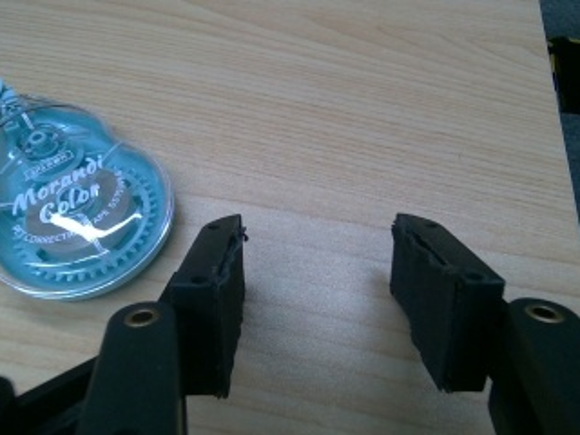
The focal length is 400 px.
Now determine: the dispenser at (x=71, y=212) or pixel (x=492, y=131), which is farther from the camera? pixel (x=492, y=131)
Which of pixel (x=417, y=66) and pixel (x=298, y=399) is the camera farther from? pixel (x=417, y=66)
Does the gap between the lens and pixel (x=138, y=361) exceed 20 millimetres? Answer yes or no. yes
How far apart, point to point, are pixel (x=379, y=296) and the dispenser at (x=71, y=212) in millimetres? 90 millimetres
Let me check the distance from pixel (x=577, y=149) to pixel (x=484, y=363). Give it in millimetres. 1182 millimetres
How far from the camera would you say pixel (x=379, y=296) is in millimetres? 112 millimetres
